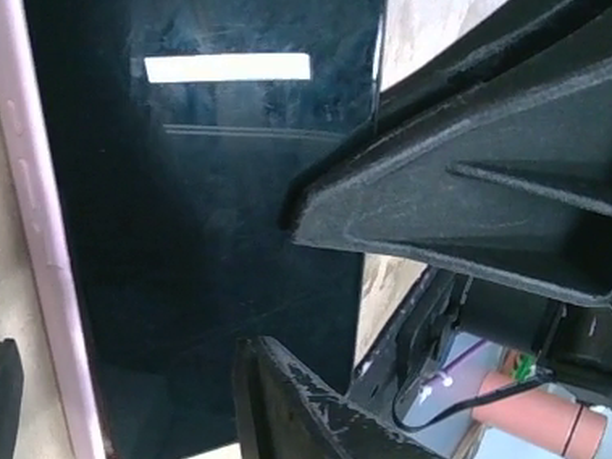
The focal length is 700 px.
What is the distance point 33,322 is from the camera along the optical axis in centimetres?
14.8

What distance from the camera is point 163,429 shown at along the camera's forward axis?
0.175 metres

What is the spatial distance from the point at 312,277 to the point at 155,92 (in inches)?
2.52

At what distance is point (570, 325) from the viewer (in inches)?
18.83

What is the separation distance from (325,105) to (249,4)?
2.9 cm

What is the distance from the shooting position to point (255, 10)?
13.1 cm

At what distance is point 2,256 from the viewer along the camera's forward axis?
133 millimetres

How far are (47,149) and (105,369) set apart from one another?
59 millimetres

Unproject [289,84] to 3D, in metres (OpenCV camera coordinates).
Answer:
(-0.004, -0.029, 0.142)

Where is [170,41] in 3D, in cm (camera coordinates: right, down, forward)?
(-2.5, -3.5, 12.6)

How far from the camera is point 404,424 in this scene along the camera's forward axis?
1.823 feet

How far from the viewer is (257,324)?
17.2cm

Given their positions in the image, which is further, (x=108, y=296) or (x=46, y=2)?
(x=108, y=296)

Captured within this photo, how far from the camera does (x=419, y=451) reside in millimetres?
91

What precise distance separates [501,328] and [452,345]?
0.350 ft

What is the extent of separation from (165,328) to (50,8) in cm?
7.8

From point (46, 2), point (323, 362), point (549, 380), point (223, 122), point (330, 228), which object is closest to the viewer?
point (46, 2)

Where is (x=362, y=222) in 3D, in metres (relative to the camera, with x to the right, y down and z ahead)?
(0.012, -0.002, 0.162)

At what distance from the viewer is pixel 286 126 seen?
147 millimetres

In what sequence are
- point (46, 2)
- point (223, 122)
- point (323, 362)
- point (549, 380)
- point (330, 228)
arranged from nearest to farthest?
1. point (46, 2)
2. point (223, 122)
3. point (330, 228)
4. point (323, 362)
5. point (549, 380)

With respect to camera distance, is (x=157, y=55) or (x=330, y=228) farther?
(x=330, y=228)

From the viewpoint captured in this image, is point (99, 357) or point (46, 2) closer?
point (46, 2)

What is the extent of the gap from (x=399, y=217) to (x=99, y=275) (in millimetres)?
69
